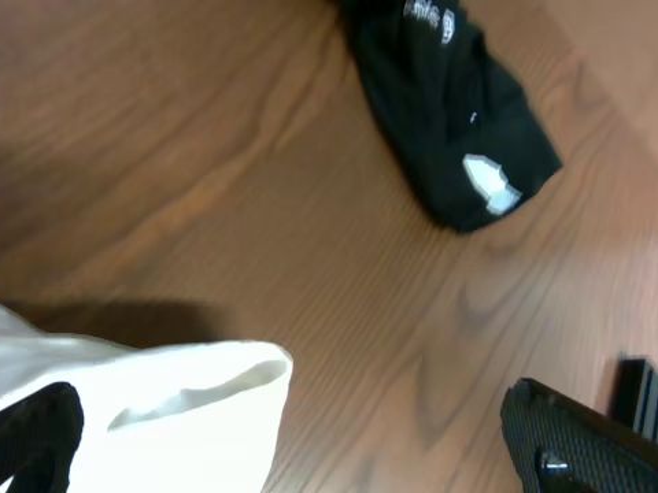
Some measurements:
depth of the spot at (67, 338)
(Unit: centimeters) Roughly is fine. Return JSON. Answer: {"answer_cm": 19}
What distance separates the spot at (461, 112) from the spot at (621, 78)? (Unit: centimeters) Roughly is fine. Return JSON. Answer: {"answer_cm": 38}
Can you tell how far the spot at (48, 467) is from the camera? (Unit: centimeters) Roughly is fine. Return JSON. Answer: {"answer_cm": 8}
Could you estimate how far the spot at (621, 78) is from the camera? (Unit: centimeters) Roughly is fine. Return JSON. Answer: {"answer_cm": 63}
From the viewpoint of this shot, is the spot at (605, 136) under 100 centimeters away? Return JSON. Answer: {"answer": true}
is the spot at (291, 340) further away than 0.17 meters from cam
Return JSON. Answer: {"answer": true}
